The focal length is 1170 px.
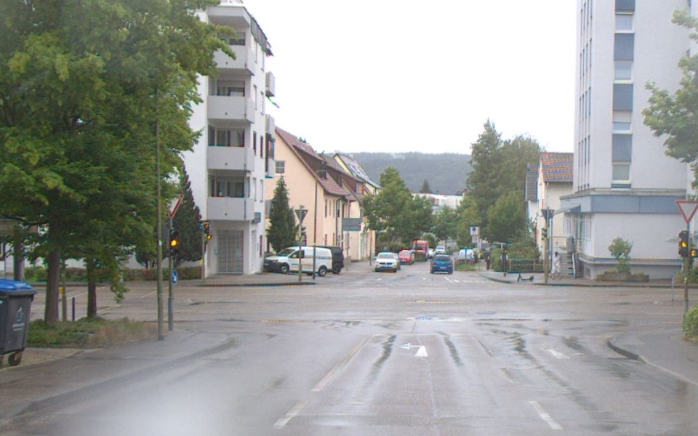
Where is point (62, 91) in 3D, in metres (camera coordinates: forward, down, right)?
(22.82, -2.24, -5.35)

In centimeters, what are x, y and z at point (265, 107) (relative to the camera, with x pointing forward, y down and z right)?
(7988, -704, -547)

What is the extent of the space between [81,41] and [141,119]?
2234 millimetres

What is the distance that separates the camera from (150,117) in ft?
91.5

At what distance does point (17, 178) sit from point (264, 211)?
57.0 metres

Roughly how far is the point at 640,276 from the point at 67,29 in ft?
149

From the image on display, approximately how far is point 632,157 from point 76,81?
161ft

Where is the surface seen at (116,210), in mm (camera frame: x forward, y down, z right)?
(26009, -144, -4980)

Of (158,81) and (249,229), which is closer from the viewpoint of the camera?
(158,81)

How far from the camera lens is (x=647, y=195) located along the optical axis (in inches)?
2640

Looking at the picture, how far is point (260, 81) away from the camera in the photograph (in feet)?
249

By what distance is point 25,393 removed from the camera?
14.9 meters

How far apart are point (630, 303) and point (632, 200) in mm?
19749

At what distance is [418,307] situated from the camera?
4747 centimetres

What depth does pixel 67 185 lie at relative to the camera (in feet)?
74.0

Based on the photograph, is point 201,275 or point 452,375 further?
point 201,275

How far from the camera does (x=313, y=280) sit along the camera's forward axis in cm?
6668

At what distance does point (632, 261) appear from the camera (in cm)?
6742

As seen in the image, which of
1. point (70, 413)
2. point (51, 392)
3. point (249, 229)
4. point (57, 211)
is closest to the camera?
point (70, 413)

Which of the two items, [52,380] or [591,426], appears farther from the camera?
[52,380]

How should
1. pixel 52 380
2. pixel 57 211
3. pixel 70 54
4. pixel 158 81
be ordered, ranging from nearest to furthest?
pixel 52 380, pixel 70 54, pixel 57 211, pixel 158 81

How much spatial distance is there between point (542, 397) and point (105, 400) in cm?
561

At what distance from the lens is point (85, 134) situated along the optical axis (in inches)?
1120
